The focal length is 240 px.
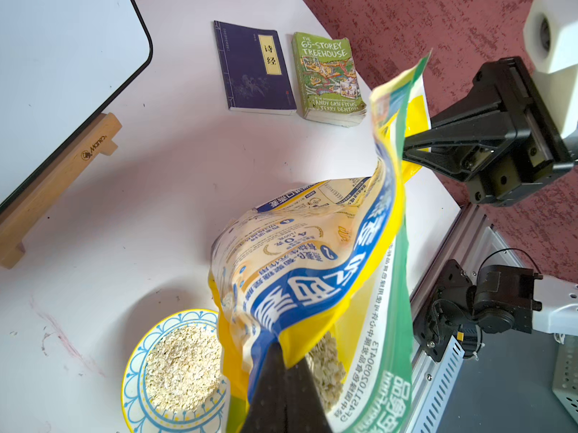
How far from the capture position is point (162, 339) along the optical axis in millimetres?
259

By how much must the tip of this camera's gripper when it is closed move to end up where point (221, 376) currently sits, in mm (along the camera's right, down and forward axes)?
(-80, 130, 194)

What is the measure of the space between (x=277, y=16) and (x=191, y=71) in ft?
0.910

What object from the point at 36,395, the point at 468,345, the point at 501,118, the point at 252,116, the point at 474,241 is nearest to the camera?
the point at 501,118

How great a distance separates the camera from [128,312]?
0.286 meters

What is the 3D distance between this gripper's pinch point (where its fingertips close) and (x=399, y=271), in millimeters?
57

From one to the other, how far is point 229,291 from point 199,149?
310 mm

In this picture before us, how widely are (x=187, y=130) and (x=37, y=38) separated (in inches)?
7.10

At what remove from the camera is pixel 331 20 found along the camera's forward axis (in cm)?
66.0

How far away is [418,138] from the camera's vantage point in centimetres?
20.6

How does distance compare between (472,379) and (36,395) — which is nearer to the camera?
(36,395)

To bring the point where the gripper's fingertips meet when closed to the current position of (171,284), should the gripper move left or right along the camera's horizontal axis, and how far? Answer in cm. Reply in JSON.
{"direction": "left", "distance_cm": 15.0}

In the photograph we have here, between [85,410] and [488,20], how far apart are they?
82.8cm

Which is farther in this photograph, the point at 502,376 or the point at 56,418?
the point at 502,376

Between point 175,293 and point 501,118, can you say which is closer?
point 501,118

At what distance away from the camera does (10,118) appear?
8.48 inches

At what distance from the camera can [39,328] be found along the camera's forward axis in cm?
25.1

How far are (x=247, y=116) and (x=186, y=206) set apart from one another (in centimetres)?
19.3

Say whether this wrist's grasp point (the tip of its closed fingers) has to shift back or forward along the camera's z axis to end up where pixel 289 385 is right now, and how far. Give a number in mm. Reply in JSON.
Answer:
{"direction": "back", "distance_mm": 24}

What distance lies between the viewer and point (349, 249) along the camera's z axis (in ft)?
0.344

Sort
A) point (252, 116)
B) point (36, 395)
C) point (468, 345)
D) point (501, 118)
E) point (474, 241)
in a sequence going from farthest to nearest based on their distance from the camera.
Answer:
point (474, 241) > point (468, 345) > point (252, 116) > point (36, 395) > point (501, 118)

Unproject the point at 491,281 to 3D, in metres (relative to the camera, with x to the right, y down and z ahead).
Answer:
(0.316, 0.095, 0.386)

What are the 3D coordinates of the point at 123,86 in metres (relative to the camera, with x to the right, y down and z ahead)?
(-0.215, -0.157, 0.309)

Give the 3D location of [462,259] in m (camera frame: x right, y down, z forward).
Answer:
(0.391, 0.091, 0.558)

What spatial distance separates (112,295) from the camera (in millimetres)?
284

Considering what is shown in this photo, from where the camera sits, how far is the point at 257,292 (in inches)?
4.16

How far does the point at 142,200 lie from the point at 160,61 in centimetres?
23.4
